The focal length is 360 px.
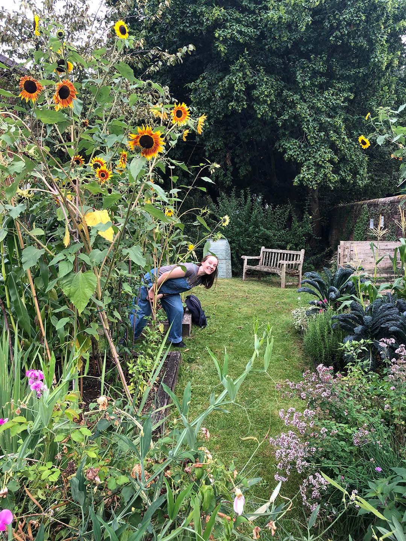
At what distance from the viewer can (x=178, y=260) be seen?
10.7 feet

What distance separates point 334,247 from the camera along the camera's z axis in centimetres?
1223

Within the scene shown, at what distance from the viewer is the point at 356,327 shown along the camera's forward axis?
9.74 feet

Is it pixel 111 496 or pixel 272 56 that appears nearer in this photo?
pixel 111 496

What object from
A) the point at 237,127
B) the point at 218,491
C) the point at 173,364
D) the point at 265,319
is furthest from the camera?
the point at 237,127

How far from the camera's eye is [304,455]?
157cm

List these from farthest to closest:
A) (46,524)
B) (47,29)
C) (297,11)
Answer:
1. (297,11)
2. (47,29)
3. (46,524)

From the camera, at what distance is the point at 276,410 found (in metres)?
2.56

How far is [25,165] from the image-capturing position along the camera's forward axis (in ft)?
3.70

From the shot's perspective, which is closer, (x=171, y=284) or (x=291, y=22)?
(x=171, y=284)

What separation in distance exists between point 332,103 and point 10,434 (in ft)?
38.4

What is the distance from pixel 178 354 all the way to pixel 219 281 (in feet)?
19.7

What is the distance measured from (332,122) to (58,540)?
11.5 m

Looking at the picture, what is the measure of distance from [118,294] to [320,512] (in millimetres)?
1427

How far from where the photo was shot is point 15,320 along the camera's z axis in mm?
1668

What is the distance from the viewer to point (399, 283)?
3084 mm

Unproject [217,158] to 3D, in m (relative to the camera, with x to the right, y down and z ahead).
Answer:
(0.48, -3.75, 11.88)

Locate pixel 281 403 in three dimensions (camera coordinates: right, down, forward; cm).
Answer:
(59, 100, 267)

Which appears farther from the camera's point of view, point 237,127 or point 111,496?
point 237,127

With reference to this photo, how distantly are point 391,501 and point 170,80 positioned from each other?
12.6 metres

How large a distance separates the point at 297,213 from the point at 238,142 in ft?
10.9

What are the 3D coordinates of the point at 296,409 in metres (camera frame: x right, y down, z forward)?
(0.66, 0.99, 2.53)

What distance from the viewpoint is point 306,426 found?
1705 millimetres
